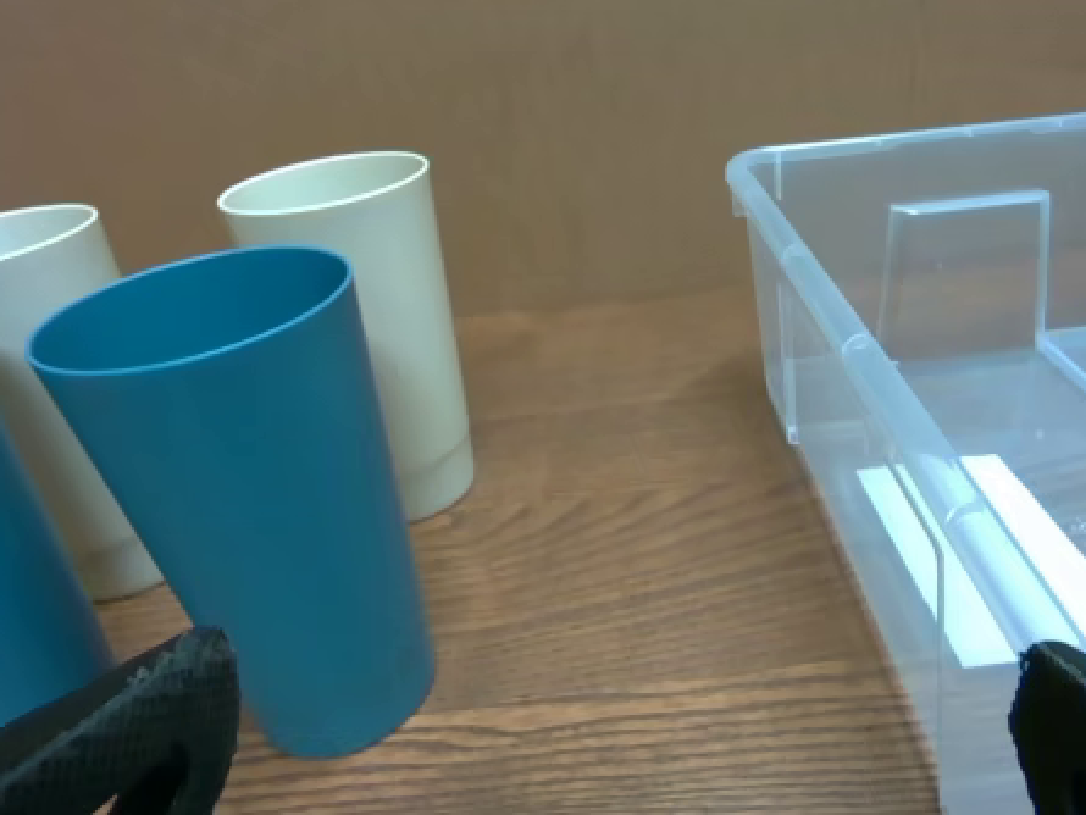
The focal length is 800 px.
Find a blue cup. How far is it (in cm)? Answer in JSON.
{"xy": [198, 362], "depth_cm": 19.9}
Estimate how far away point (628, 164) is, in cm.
57.1
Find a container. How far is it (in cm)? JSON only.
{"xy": [1082, 298], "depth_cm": 46.8}
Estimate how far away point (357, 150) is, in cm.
55.2
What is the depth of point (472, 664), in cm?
31.4
